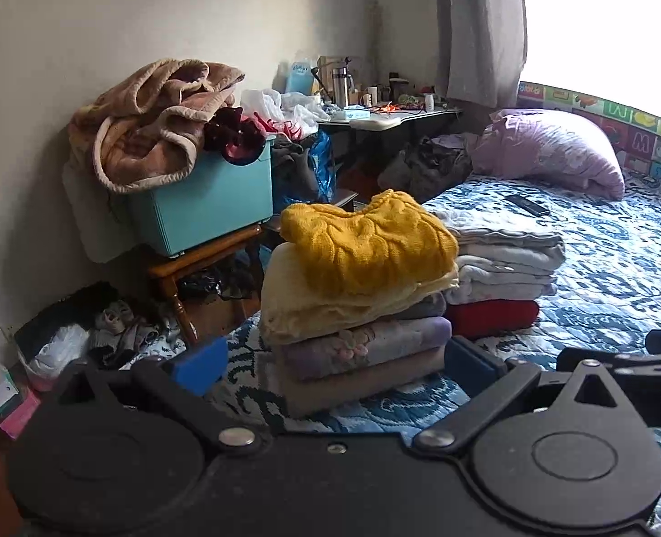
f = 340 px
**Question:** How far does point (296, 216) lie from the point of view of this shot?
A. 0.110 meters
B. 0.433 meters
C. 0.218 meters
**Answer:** B

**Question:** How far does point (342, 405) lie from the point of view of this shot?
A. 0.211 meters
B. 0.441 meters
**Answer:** B

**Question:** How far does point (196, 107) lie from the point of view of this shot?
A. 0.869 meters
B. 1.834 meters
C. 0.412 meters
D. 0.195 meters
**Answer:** A

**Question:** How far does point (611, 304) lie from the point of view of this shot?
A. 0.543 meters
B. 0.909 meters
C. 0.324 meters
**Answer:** A

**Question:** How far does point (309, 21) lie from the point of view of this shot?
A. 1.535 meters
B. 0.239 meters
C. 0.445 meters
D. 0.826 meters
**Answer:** A

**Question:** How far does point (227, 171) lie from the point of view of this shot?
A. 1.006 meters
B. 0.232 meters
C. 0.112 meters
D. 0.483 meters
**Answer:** A

